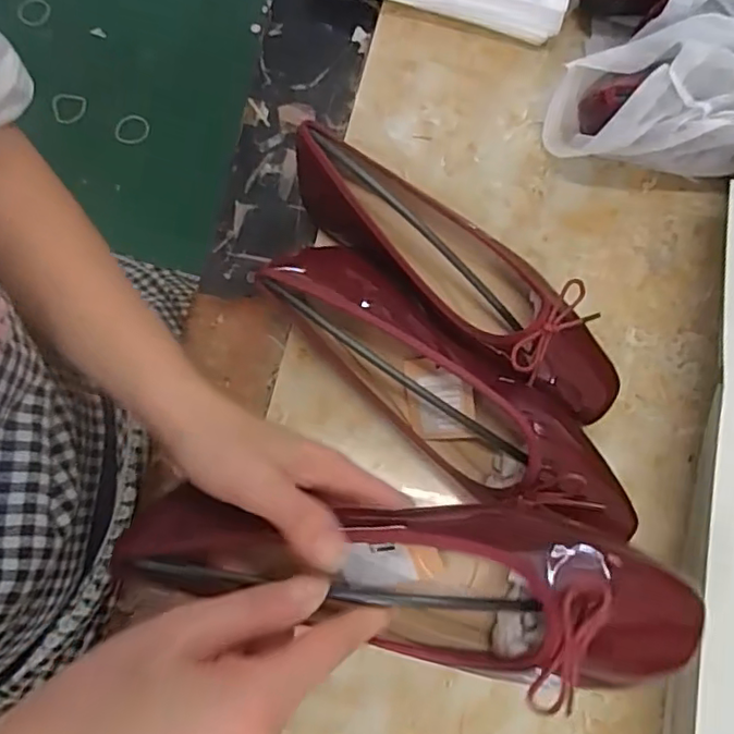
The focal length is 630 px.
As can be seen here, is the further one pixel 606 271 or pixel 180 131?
pixel 180 131

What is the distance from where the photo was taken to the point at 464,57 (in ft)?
1.610

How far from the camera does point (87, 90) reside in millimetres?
1395

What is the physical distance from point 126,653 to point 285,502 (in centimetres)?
8.2

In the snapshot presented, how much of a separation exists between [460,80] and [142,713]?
1.497 ft

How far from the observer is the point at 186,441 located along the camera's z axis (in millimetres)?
299

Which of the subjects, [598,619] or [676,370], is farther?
[676,370]

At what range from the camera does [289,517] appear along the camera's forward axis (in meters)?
0.270

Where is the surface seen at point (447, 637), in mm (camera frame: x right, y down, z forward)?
(40, 134, 314)

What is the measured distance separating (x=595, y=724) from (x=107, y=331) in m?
0.364

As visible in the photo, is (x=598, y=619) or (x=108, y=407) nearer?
(x=598, y=619)

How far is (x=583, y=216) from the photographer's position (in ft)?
1.507

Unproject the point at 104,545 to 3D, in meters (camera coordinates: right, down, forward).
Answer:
(-0.173, 0.117, 0.417)

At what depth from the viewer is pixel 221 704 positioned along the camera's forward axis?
0.721 feet

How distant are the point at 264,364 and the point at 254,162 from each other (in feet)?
0.523

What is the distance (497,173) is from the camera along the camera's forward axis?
470 mm

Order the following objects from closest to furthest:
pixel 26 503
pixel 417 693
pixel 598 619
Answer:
pixel 598 619 → pixel 26 503 → pixel 417 693

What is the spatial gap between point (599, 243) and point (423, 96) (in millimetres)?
174

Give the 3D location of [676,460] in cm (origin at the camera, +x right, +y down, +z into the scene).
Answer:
(20.5, 6.1, 41.9)

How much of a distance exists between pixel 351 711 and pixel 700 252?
1.271 ft

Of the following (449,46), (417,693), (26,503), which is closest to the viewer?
(26,503)

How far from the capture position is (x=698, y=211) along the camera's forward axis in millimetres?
458

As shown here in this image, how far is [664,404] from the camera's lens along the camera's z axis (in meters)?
0.427
